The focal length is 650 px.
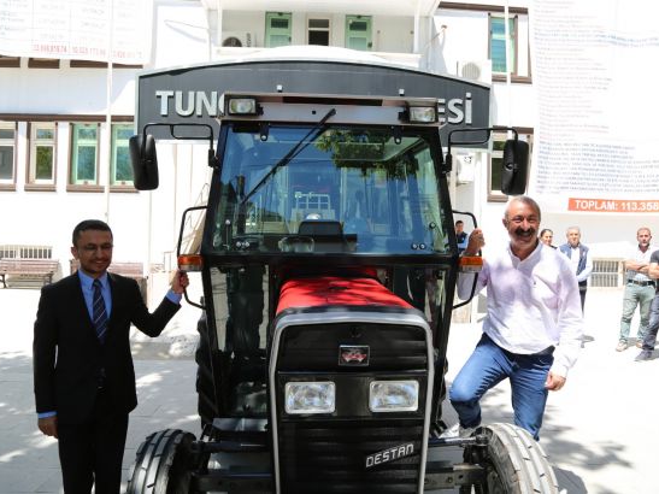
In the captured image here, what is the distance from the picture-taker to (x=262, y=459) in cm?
410

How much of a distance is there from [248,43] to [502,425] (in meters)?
16.9

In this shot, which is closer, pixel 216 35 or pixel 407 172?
pixel 407 172

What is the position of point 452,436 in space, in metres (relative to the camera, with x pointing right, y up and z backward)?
(0.73, -1.13, -3.88)

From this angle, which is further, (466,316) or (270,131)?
(466,316)

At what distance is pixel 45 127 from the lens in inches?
722

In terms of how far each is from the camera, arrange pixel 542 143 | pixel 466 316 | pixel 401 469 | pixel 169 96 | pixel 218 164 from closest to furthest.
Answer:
pixel 401 469, pixel 218 164, pixel 169 96, pixel 466 316, pixel 542 143

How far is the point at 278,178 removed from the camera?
12.9 ft

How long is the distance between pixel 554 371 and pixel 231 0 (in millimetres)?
16117

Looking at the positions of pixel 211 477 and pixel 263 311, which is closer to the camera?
pixel 211 477

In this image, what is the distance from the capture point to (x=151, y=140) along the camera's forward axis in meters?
4.08

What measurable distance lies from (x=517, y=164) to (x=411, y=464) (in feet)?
6.95

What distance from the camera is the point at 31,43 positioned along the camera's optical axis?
1700 cm

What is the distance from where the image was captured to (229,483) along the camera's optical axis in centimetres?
312

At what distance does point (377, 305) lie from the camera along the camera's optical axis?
3027 millimetres

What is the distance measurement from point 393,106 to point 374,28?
1604 cm

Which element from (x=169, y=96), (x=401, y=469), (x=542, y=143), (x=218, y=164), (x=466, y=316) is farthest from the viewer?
(x=542, y=143)

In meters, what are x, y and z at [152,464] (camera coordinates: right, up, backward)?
(-0.82, -1.01, -3.03)

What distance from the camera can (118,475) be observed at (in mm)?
3506

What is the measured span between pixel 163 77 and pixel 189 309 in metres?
5.15

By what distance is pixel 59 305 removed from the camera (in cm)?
334

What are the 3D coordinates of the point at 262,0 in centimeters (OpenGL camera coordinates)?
(-183, 668, -1765)

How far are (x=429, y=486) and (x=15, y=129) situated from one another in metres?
18.3
